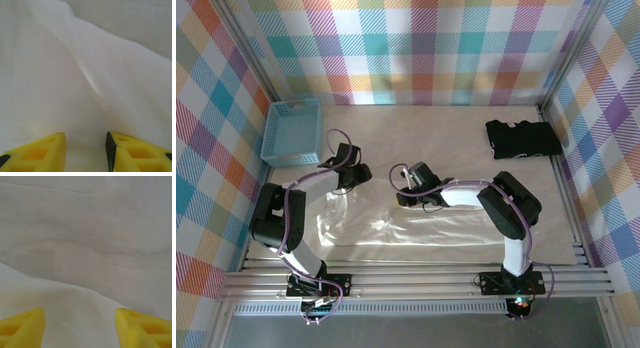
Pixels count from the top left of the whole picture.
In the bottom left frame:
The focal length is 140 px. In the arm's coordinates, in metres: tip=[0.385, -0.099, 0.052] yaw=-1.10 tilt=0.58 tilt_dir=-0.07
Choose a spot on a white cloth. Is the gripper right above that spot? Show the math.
White cloth: at (55, 308)
Where the gripper would land: (68, 304)
Offset right in the picture: about -0.012 m
Offset up in the picture: about -0.003 m
Picture right, in the arm's axes = (cos(yaw), sin(yaw)) = (cos(-1.10), sin(-1.10)) = (0.454, -0.891)
Picture up, in the arm's axes = (-sin(yaw), cos(yaw)) = (0.891, 0.454)
Move = offset right * picture right + offset up * picture up = -0.012 * (0.454, -0.891) + (-0.003) * (0.891, 0.454) = (-0.008, 0.009) m
New position = tip + move = (0.385, -0.099) + (-0.008, 0.009) = (0.377, -0.090) m
Length of the move = sqrt((-0.008)^2 + 0.009^2) = 0.012 m
Lined up (within 0.02 m)? 0.012 < 0.02, so yes
